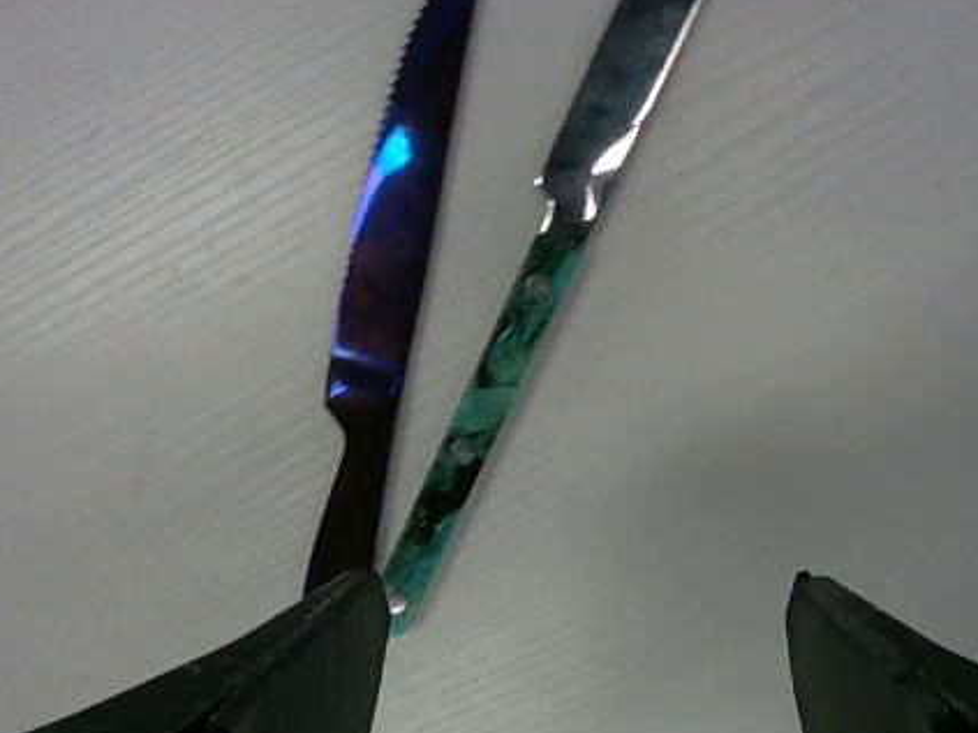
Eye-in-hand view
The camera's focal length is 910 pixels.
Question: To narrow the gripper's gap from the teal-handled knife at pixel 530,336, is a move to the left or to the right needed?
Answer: left

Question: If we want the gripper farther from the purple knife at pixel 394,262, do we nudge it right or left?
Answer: right

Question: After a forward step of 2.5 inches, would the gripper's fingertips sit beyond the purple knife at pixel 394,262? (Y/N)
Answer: N

